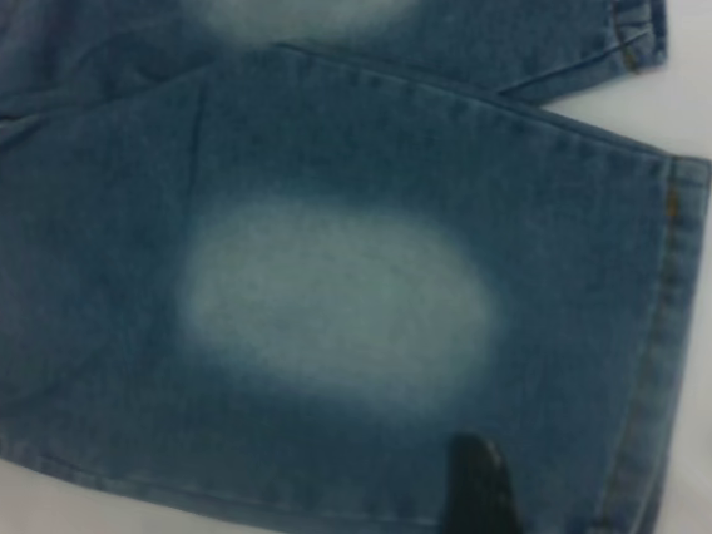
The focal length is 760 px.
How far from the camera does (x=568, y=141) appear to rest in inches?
14.11

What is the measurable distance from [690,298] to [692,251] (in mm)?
21

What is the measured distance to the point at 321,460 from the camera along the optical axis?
36.5 cm

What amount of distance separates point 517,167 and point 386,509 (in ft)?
0.563

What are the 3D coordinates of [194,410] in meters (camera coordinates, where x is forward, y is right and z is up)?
(0.393, -0.083, -0.074)

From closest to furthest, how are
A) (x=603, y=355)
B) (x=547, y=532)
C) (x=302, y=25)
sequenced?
(x=547, y=532) → (x=603, y=355) → (x=302, y=25)

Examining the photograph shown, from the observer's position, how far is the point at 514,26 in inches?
15.06

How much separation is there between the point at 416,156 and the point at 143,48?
0.612ft

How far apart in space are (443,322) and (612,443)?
9.1cm

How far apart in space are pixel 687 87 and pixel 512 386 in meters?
0.159

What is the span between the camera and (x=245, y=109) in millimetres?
414

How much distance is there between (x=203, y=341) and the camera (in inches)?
15.61

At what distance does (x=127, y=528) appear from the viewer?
40.1cm

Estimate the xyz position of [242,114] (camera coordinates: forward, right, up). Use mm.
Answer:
(414, -61, 82)

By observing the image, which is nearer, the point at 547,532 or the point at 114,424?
the point at 547,532

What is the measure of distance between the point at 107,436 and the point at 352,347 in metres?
0.147

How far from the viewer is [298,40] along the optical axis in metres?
0.416

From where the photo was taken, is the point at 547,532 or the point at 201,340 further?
the point at 201,340

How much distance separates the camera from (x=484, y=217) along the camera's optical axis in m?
0.363

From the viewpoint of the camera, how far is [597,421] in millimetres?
332

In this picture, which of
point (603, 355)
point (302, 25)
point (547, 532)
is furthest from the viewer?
point (302, 25)

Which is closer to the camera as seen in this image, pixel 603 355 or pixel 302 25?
pixel 603 355

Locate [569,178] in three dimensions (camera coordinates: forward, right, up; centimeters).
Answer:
(35.5, 9.9, 4.1)
